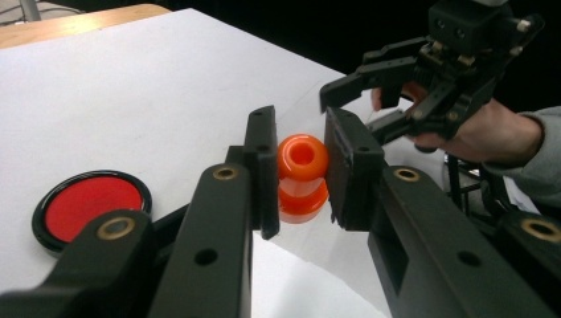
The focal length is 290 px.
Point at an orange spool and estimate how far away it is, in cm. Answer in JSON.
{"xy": [302, 151], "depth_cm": 10.3}
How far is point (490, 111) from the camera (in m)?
0.246
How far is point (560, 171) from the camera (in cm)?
27.1
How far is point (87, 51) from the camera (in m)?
0.354
